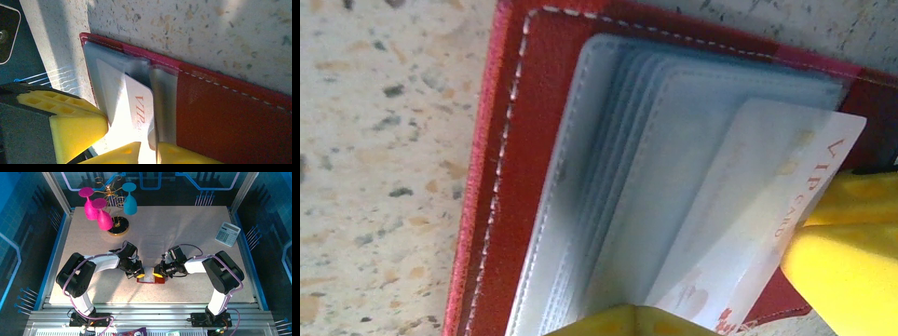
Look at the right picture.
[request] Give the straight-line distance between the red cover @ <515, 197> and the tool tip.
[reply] 0.046 meters
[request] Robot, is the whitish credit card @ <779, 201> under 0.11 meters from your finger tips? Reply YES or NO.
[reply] YES
